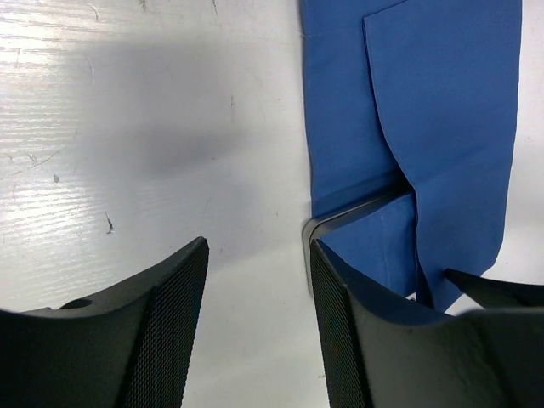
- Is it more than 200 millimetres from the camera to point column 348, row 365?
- No.
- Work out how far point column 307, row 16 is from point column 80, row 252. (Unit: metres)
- Around 0.207 metres.
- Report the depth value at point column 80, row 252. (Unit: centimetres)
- Around 20.4 centimetres.
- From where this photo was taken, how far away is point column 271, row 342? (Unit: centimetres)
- Around 30.8 centimetres.
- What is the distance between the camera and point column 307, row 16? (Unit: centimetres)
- Around 21.3 centimetres.
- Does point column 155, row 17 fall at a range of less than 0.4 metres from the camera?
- Yes.
